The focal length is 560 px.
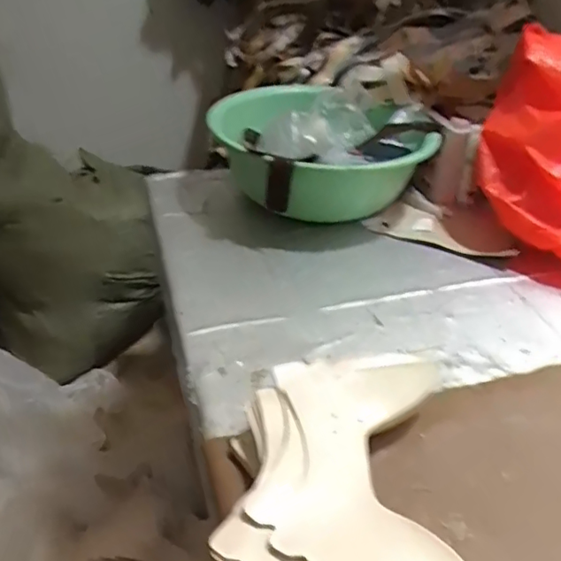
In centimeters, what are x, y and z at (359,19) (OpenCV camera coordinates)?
(15.7, -51.7, 111.1)

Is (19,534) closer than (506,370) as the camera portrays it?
No

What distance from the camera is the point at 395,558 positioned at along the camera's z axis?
36.4 centimetres

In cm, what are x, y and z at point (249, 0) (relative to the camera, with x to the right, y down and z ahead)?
(-8.1, -71.8, 143.9)

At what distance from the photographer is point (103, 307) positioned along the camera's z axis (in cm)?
139.4

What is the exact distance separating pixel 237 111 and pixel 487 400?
535 millimetres

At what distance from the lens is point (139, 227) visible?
1388 mm

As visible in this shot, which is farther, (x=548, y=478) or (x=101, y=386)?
(x=101, y=386)

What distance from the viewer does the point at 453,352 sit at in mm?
592

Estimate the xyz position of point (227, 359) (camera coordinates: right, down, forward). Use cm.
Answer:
(-5.3, 8.0, 56.5)

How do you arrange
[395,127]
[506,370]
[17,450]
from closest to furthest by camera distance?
[506,370], [395,127], [17,450]

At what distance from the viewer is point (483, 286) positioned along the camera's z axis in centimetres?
68.4

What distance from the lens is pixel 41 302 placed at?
4.569 ft

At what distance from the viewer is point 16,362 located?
123.6 cm

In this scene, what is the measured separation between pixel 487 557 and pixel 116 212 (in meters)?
1.171

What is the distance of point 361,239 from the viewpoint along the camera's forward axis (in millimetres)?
768

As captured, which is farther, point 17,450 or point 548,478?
point 17,450

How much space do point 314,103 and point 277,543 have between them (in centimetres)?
65.2

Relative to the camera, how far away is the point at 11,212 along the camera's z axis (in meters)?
1.398

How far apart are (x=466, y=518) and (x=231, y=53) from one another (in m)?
1.034

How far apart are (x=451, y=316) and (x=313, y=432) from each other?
0.276 metres

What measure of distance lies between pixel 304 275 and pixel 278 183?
117 mm

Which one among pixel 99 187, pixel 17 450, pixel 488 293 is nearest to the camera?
pixel 488 293
